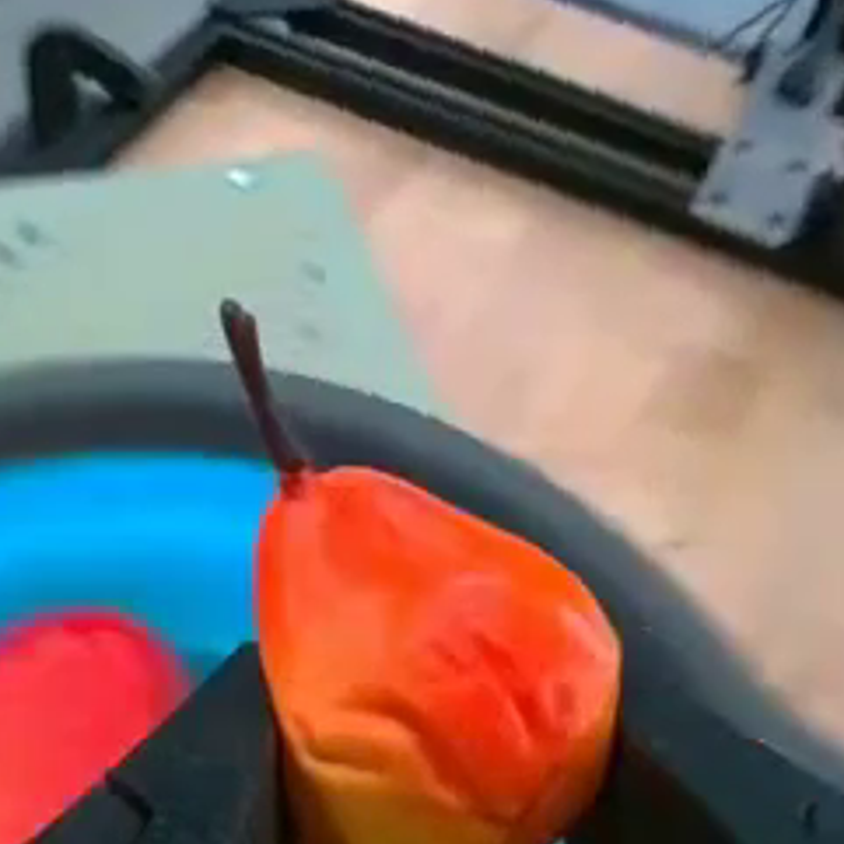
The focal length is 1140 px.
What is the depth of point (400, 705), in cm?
8.2
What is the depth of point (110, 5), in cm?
228.1
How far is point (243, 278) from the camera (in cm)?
34.2
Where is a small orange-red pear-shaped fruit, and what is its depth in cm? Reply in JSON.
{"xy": [436, 635], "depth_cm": 8.4}
